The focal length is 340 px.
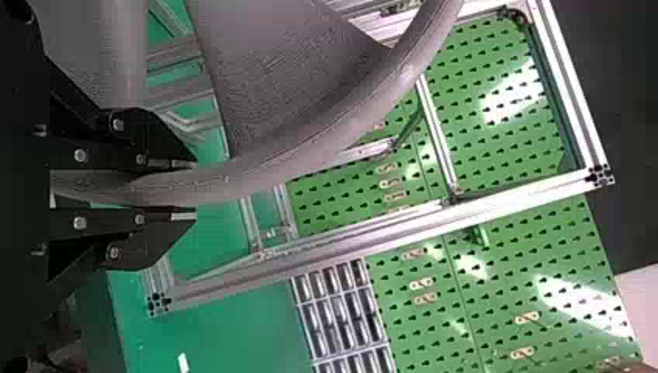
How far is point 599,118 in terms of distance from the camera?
121.6 cm

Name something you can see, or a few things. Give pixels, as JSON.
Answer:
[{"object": "wheel", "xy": [342, 123]}]

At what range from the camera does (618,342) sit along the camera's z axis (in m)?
1.084

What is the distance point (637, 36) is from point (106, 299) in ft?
5.813

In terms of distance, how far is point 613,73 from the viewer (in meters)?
1.231

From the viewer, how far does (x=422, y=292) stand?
1.110m

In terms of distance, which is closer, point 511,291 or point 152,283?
point 152,283

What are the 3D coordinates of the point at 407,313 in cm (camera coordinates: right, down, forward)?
(25.4, 40.9, 110.6)

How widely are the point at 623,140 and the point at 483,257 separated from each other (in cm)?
69.7

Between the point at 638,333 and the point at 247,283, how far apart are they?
1.499m

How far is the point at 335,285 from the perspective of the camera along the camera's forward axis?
0.967 m

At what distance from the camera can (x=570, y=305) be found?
1096mm

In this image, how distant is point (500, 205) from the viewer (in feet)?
0.979

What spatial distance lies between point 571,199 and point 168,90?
1.265 meters

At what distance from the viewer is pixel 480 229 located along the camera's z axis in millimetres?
1070

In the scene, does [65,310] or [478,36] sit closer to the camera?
[65,310]

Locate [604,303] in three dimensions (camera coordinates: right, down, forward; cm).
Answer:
(90.4, 37.7, 109.3)

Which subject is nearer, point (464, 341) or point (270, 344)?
point (270, 344)
